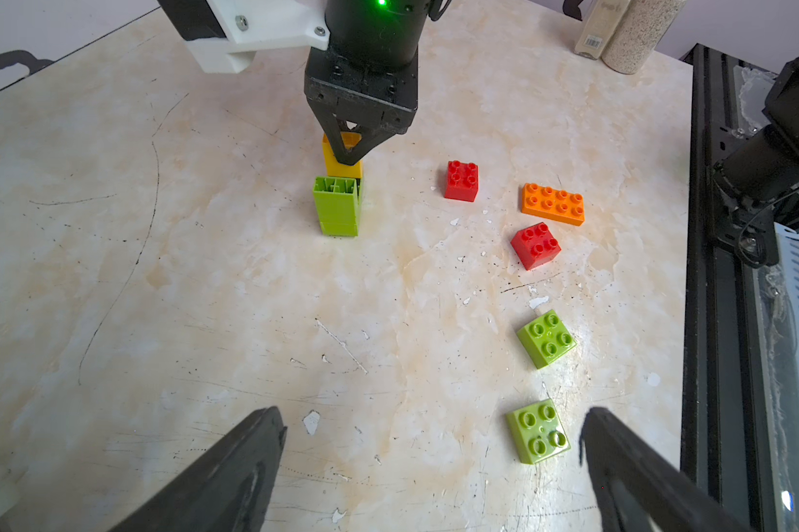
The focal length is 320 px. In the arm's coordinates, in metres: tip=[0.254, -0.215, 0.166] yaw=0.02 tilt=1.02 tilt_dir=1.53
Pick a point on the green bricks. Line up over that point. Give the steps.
Green bricks: at (335, 212)
Spot straight below the gripper: (404, 444)
Gap right in the image: about -0.064 m
Gap up in the image: about 0.156 m
Image right, in the arm's axes = (cos(yaw), sin(yaw)) = (cos(0.02), sin(0.02)) = (1.000, 0.020)
Image up, in the arm's axes = (-sin(yaw), cos(yaw)) = (-0.020, 1.000)
Move = gap right * image right + gap up * image up = -0.064 * (1.000, 0.020) + 0.156 * (-0.020, 1.000) = (-0.067, 0.155) m
Goal = tip + move = (0.254, -0.215) + (-0.067, 0.155) = (0.187, -0.060) m
Distance to move = sqrt((-0.067)^2 + 0.155^2) = 0.169 m
Lined up to begin with (within 0.02 m)? 0.169 >= 0.02, so no
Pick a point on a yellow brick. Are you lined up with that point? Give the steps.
Yellow brick: at (343, 168)
Spot straight below the gripper: (404, 444)
Gap right in the image: about -0.064 m
Gap up in the image: about 0.202 m
Image right, in the arm's axes = (cos(yaw), sin(yaw)) = (cos(0.02), sin(0.02)) = (1.000, 0.020)
Image up, in the arm's axes = (-sin(yaw), cos(yaw)) = (-0.020, 1.000)
Move = gap right * image right + gap up * image up = -0.064 * (1.000, 0.020) + 0.202 * (-0.020, 1.000) = (-0.068, 0.201) m
Goal = tip + move = (0.254, -0.215) + (-0.068, 0.201) = (0.186, -0.014) m
Distance to move = sqrt((-0.068)^2 + 0.201^2) = 0.212 m
Lined up (within 0.02 m)? 0.212 >= 0.02, so no
